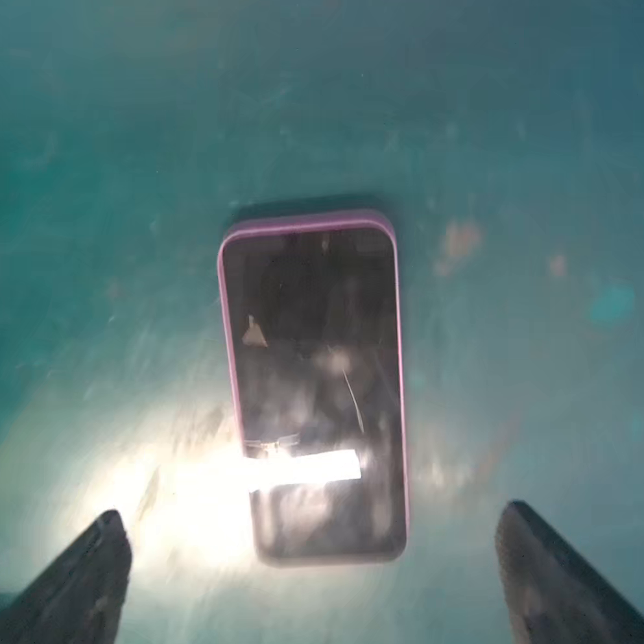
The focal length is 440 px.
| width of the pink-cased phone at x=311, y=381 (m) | 0.07 |
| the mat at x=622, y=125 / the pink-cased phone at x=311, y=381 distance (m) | 0.16 |
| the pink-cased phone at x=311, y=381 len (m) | 0.15 |
